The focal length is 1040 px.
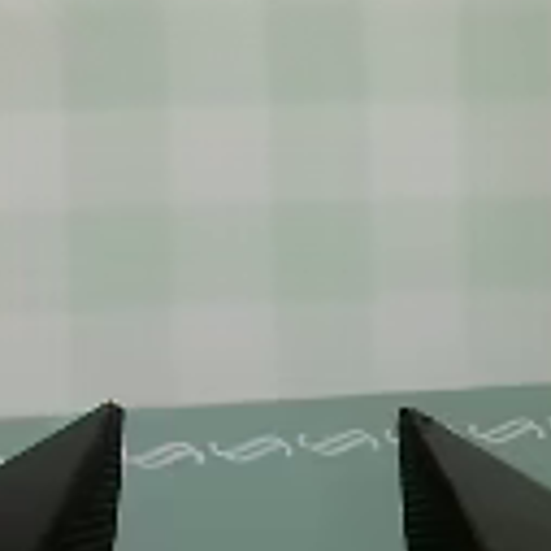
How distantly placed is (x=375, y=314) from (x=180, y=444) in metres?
0.091

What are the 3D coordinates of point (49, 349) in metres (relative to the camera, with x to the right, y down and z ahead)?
(-0.084, 0.028, 0.389)

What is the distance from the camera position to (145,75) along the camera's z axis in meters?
0.397

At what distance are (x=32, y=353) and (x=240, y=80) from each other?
5.14 inches

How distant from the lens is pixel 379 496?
0.410 meters

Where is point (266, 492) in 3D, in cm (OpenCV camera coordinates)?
(-0.3, 8.4, 40.2)

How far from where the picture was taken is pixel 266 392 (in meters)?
0.403

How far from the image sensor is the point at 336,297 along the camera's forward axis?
1.339ft

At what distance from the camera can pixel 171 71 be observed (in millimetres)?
398

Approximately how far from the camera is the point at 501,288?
42.0cm

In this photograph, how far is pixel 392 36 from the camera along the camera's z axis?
0.413 meters

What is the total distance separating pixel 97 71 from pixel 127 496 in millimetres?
161

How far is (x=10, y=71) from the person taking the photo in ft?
1.275

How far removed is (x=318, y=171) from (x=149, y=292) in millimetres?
81

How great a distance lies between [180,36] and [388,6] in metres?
0.083

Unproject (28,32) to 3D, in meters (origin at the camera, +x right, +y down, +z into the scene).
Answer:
(-0.092, -0.091, 0.390)

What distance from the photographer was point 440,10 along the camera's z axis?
0.416m
